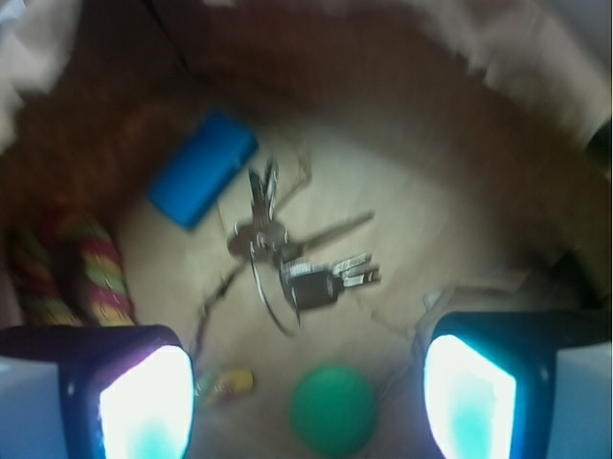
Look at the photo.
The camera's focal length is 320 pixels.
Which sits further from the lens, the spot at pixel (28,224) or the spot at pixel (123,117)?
The spot at pixel (123,117).
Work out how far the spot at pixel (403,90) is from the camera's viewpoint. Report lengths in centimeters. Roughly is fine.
Roughly 15cm.
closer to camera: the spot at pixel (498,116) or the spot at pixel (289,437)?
The spot at pixel (498,116).
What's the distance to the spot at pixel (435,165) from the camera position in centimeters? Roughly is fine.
Roughly 17cm.
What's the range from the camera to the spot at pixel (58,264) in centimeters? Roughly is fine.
Roughly 15cm.
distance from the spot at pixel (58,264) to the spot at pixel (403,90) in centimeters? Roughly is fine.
Roughly 19cm.
